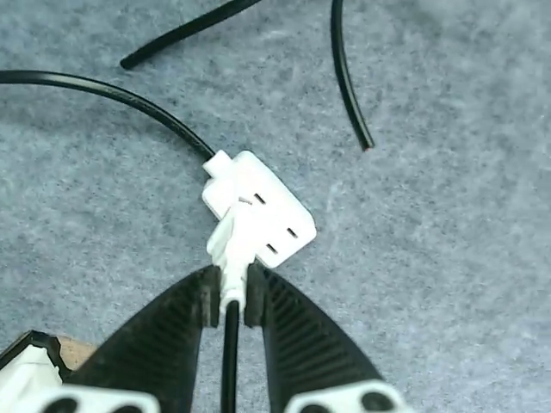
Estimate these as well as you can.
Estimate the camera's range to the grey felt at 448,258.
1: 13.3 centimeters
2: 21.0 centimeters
2: 21.0 centimeters

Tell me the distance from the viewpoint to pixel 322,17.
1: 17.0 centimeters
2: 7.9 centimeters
1: 17.0 centimeters

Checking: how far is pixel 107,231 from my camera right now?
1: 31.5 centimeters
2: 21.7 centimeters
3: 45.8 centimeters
2: 21.7 centimeters

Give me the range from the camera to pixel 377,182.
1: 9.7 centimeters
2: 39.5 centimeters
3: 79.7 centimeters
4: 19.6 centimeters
4: 19.6 centimeters

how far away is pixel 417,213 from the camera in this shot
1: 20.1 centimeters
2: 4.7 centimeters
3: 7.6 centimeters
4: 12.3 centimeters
1: 20.1 centimeters

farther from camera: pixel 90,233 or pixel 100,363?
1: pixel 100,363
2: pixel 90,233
2: pixel 90,233

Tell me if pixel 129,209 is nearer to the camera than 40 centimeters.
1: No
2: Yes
2: Yes

